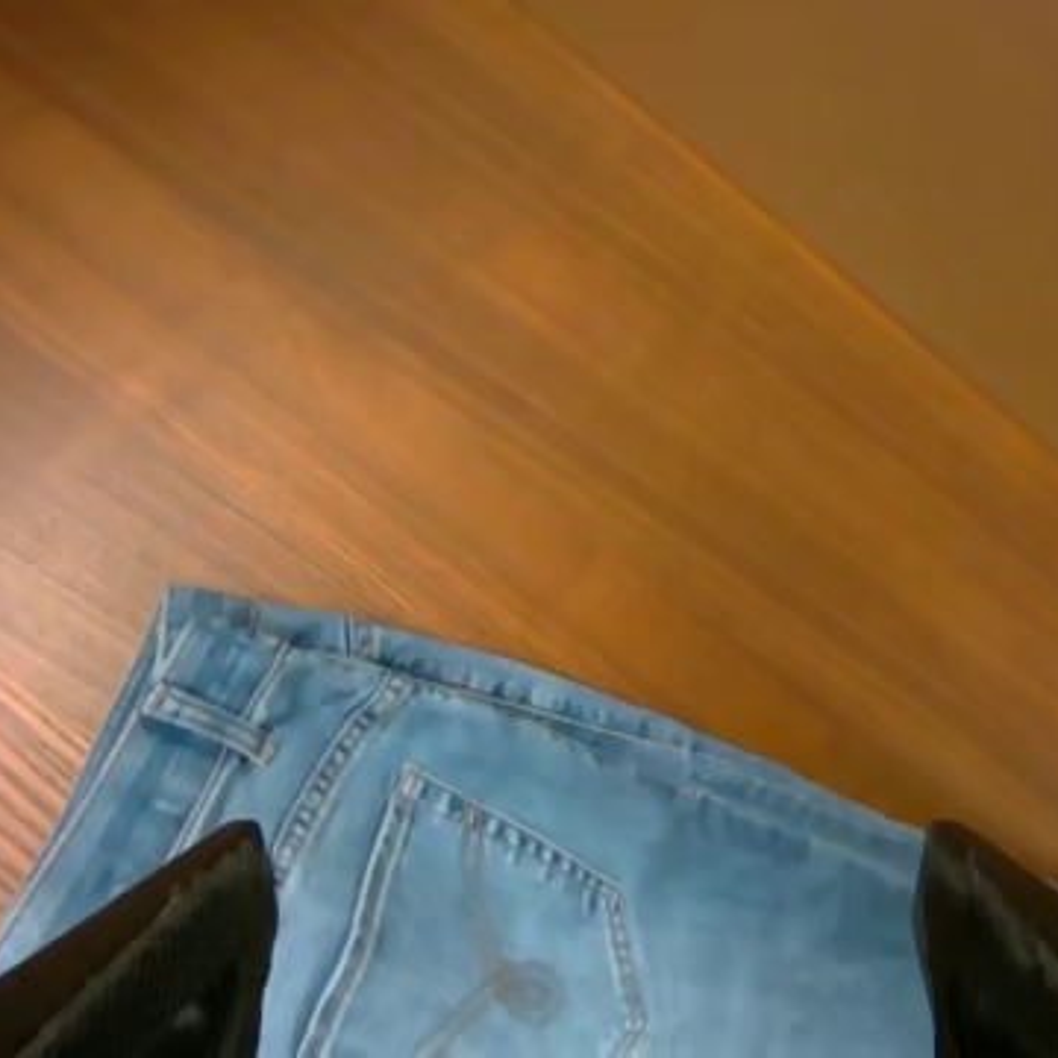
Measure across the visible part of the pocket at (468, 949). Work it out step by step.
Real size ~ 13.7 cm
Edge pixels: (356, 909), (643, 1012)
Size in pixels = sqrt((643 - 356)**2 + (1012 - 909)**2) = 305 px
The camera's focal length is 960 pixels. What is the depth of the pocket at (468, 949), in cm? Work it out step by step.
Depth = focal length * real size / size in pixels = 960 * 13.7 / 305 = 43.1 cm
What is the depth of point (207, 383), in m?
0.452
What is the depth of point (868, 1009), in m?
0.468
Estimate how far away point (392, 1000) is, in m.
0.391
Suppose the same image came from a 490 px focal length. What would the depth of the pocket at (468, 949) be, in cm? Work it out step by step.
Depth = focal length * real size / size in pixels = 490 * 13.7 / 305 = 22.0 cm
